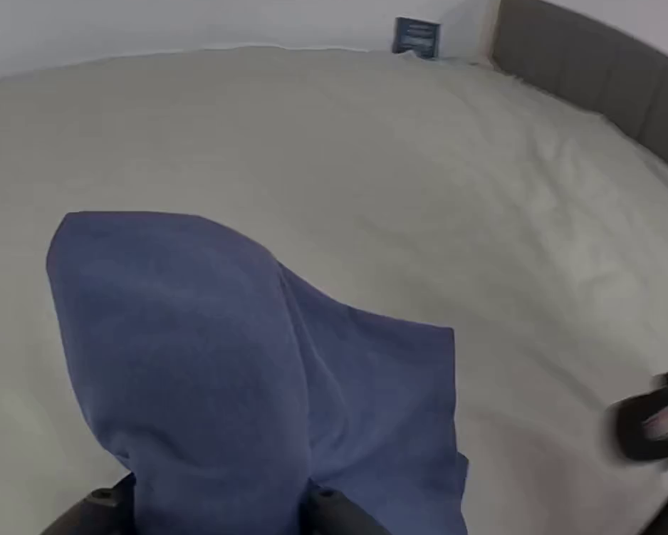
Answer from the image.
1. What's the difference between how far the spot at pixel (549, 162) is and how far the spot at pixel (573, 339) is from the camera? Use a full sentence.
The front-to-back separation from the spot at pixel (573, 339) back to the spot at pixel (549, 162) is 11.8 inches.
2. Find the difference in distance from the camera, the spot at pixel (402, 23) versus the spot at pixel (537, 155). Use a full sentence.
From the camera, the spot at pixel (402, 23) is more distant than the spot at pixel (537, 155) by 21.7 inches.
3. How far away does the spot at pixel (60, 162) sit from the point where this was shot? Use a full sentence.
Along the camera's viewing axis, the spot at pixel (60, 162) is 15.0 inches out.
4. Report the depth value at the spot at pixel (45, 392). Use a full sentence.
The z-distance from the camera to the spot at pixel (45, 392) is 7.5 inches.
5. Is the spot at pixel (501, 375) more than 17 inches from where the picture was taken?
nope
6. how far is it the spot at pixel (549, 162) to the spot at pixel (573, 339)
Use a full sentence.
The 3D distance between the spot at pixel (549, 162) and the spot at pixel (573, 339) comes to 16.1 inches.
